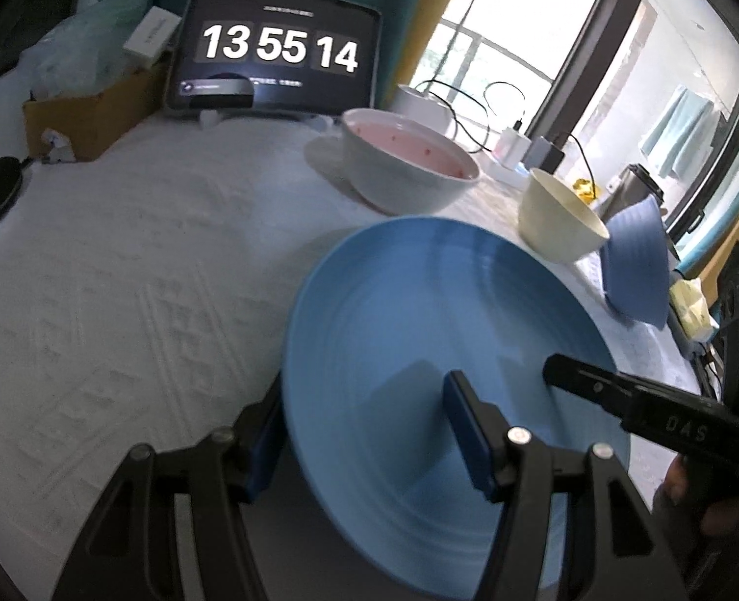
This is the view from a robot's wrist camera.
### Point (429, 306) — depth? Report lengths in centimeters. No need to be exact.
16

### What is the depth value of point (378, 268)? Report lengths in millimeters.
148

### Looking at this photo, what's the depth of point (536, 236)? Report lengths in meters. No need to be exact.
0.27

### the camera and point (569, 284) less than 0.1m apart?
no

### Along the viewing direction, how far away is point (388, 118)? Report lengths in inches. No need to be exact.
9

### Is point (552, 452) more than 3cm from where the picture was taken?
yes

